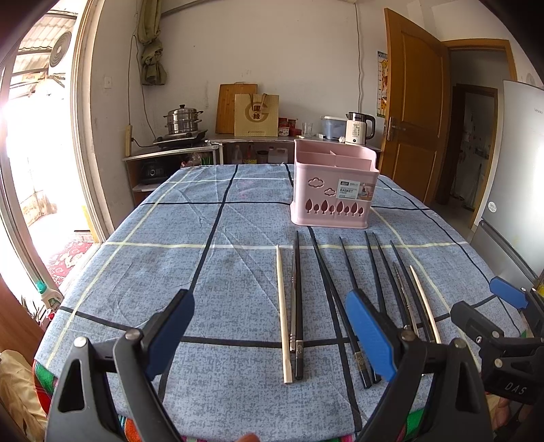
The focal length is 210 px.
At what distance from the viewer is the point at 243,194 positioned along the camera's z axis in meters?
0.468

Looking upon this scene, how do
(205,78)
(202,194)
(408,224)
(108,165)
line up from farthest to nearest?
(205,78)
(108,165)
(202,194)
(408,224)

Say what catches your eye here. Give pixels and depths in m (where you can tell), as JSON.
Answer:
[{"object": "wooden door", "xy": [415, 102], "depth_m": 1.054}, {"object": "blue checked tablecloth", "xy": [170, 265], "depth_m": 0.266}, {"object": "pink divided utensil basket", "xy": [332, 190], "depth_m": 0.334}, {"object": "counter", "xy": [265, 139], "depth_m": 1.232}, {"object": "fridge", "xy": [520, 190]}]

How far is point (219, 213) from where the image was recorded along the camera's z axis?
0.396 metres

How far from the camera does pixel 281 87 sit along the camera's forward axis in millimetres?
1398

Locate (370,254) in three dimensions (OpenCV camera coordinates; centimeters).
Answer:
(15.5, 3.1, 29.2)

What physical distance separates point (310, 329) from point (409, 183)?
5.808 feet

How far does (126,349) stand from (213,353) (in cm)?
13.0

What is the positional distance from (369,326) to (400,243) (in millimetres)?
307

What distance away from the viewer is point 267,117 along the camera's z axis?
1308 mm

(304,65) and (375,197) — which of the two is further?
(304,65)

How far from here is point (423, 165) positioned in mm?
1361

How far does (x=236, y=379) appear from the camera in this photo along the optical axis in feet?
0.473

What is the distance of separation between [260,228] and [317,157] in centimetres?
16.3

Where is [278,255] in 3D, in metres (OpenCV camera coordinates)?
(0.013, 0.030, 0.287)

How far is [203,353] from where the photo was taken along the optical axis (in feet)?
0.537

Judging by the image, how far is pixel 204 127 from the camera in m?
1.538

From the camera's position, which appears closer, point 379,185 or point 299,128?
point 379,185
